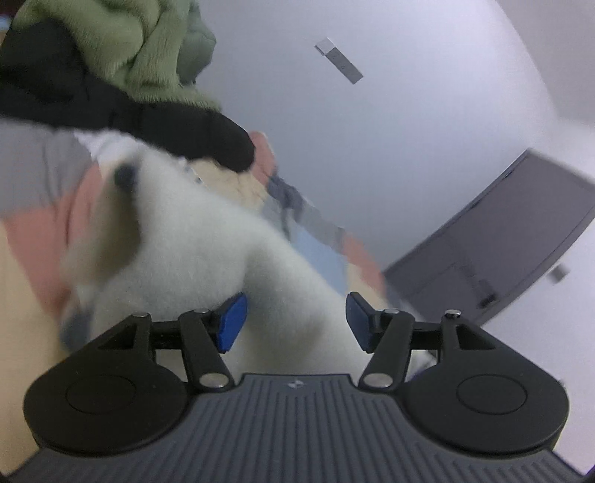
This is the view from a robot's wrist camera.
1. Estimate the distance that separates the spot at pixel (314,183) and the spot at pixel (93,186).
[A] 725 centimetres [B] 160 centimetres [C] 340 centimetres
B
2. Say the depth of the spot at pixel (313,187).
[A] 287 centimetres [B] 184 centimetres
B
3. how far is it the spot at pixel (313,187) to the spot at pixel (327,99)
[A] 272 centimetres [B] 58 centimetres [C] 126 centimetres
B
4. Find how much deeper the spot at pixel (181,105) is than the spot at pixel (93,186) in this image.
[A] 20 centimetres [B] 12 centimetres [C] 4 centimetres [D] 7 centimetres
A
